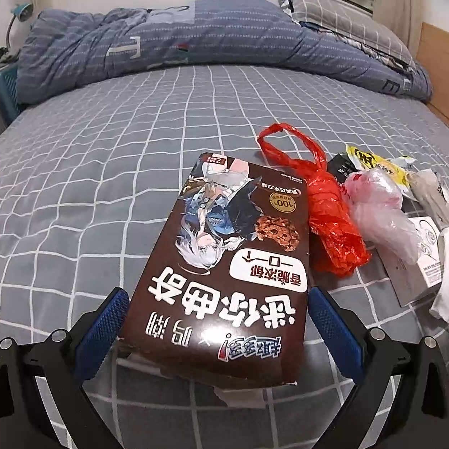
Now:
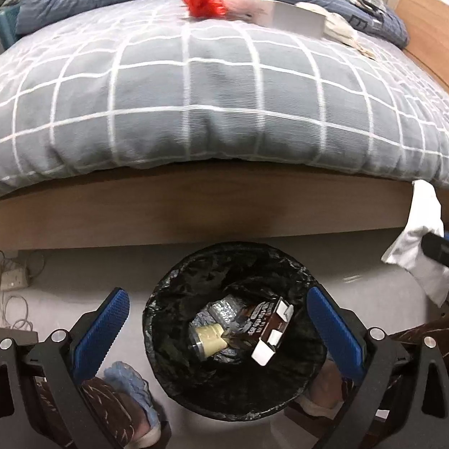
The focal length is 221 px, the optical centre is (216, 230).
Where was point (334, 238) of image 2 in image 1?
hidden
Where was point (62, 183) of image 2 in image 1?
out of view
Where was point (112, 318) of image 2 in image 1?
on the gripper
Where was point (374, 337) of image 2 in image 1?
on the gripper
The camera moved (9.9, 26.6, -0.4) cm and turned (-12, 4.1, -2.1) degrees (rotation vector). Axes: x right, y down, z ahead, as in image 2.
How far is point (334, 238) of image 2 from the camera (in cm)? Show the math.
Match in image 1: hidden, so can't triangulate
Depth ≈ 63.1 cm
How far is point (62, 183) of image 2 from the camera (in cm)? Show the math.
Match in image 1: out of view, so can't triangulate
Depth ≈ 17.8 cm
